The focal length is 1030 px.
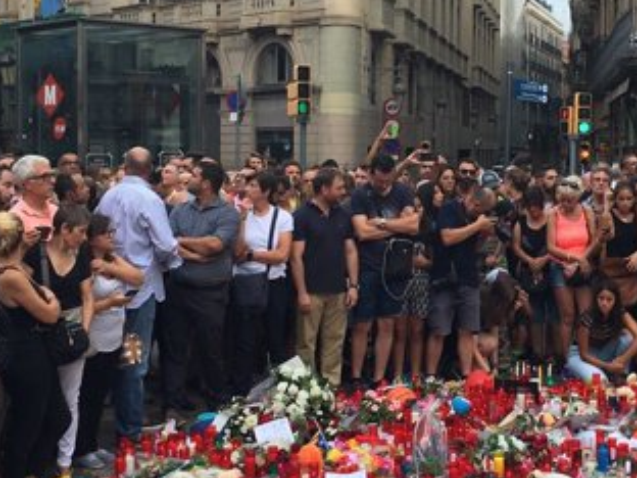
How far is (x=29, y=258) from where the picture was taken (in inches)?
271

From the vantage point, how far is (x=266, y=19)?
3024cm

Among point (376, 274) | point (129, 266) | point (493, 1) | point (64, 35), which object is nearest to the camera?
point (129, 266)

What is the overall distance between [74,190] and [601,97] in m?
32.1

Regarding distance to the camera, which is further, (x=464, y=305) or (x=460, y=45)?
(x=460, y=45)

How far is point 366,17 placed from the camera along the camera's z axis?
1176 inches

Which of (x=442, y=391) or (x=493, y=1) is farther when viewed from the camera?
(x=493, y=1)

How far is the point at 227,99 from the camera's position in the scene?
2932 centimetres

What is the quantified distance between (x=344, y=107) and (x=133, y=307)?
21748 mm

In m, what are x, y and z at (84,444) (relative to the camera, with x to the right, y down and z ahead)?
(-1.60, 1.41, 7.42)

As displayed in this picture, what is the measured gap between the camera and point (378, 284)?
9.09 metres

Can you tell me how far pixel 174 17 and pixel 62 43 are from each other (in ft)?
56.2

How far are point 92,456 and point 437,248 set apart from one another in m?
3.43

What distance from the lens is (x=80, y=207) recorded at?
7.01m

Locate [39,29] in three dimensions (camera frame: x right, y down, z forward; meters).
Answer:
(-4.42, -3.36, 16.99)

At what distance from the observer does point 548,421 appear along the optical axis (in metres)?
7.16

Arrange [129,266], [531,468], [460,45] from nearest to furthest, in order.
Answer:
[531,468] → [129,266] → [460,45]

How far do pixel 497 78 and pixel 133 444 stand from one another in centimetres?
5865

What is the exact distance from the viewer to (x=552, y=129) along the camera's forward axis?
62.8 m

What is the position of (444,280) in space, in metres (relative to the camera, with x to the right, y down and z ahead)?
(1.12, 0.37, 9.09)

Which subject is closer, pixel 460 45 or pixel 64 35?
pixel 64 35

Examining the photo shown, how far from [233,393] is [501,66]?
2475 inches

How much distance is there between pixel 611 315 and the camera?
9229 millimetres
